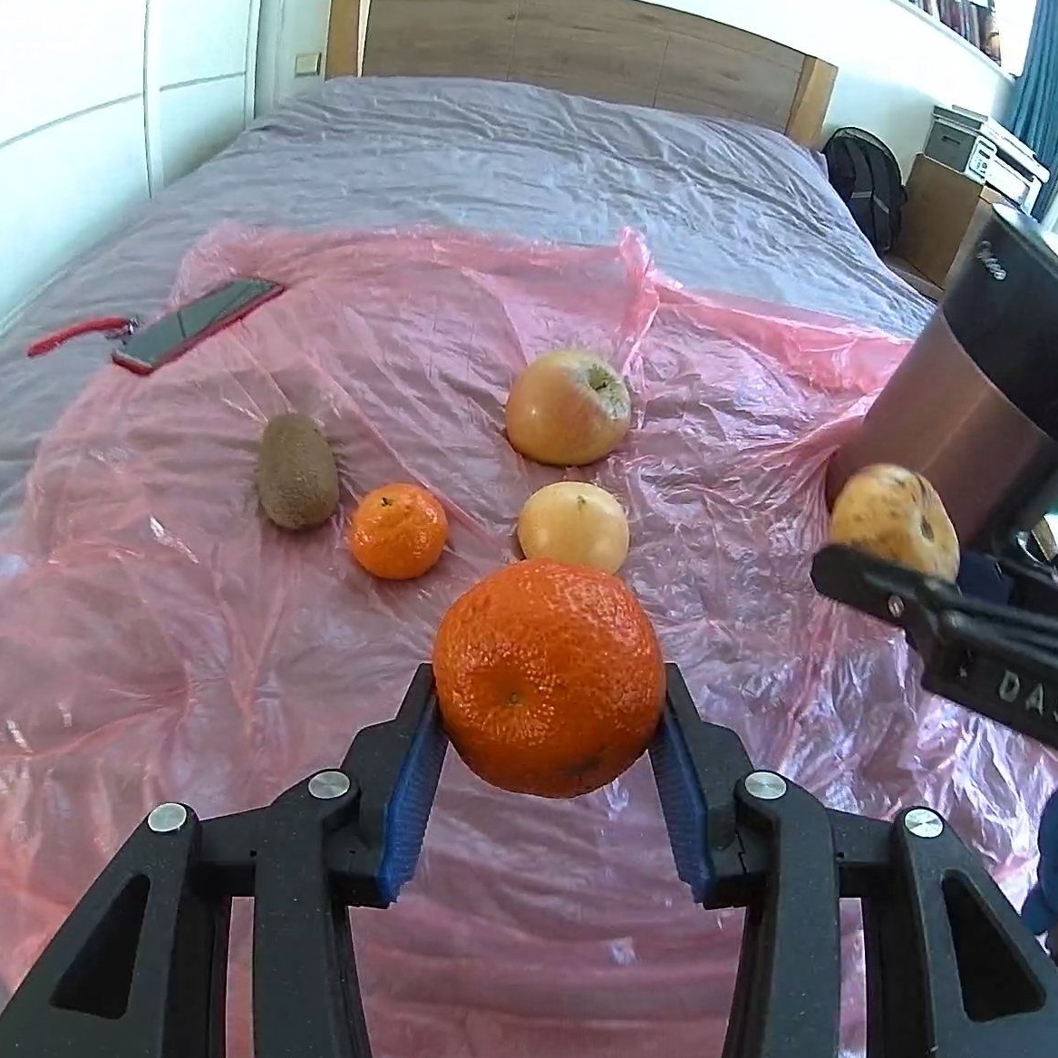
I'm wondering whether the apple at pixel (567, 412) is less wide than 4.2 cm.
No
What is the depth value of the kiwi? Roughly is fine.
26 cm
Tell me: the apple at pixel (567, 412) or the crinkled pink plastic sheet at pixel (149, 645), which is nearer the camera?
The crinkled pink plastic sheet
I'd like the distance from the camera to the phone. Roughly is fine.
37 cm
